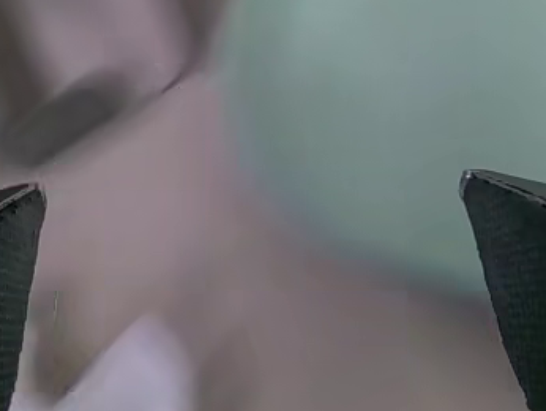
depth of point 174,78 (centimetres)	27.5
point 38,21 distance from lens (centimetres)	31.4
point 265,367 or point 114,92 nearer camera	point 265,367
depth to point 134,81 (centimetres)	27.9
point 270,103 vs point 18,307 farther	point 270,103
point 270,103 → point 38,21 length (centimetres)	15.2
